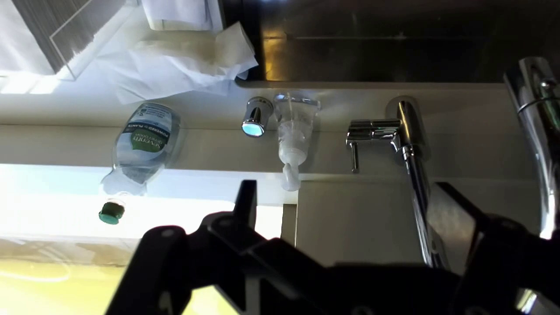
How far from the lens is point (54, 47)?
1.014 ft

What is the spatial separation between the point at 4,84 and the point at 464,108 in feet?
2.668

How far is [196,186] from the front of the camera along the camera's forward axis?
590mm

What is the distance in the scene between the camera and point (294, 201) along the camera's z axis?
590 mm

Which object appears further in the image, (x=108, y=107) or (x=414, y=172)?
(x=108, y=107)

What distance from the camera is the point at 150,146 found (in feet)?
1.725

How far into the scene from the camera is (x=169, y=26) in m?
0.464

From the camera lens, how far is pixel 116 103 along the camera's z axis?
0.594m

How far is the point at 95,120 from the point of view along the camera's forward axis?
2.067 ft

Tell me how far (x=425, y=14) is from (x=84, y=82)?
62.7cm

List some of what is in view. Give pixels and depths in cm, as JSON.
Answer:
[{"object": "metal cap", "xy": [257, 116], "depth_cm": 53.6}, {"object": "dish soap bottle", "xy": [146, 140], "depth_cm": 52.7}, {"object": "crumpled paper", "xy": [188, 74], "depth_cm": 47.5}, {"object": "pump bottle", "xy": [294, 140], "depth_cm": 47.7}]

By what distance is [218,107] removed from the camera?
1.901ft

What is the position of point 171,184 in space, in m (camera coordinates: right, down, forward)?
(-0.204, 0.048, 0.592)

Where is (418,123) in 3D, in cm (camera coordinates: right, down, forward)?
(21.1, -5.5, 49.7)

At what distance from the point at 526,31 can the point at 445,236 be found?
657mm

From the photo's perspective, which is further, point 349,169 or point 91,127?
point 91,127

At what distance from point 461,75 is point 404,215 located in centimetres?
26.4
